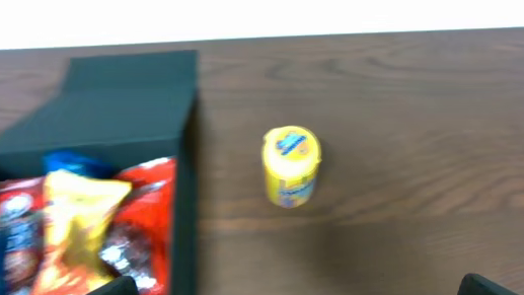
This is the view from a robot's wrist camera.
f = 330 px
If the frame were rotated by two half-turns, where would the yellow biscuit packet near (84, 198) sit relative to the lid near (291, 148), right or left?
left
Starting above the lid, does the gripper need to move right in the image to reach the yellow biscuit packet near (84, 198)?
no
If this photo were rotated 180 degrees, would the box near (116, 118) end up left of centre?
no
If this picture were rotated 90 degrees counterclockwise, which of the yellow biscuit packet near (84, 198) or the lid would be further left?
the lid
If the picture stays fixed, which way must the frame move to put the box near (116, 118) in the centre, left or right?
left
